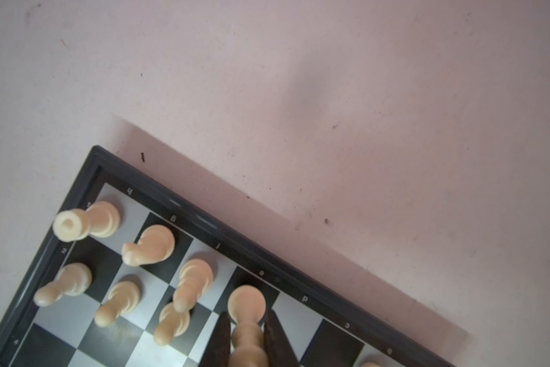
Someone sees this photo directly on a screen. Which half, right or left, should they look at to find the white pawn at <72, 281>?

left

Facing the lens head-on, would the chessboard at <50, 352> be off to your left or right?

right

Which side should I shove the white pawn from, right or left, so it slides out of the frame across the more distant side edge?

left

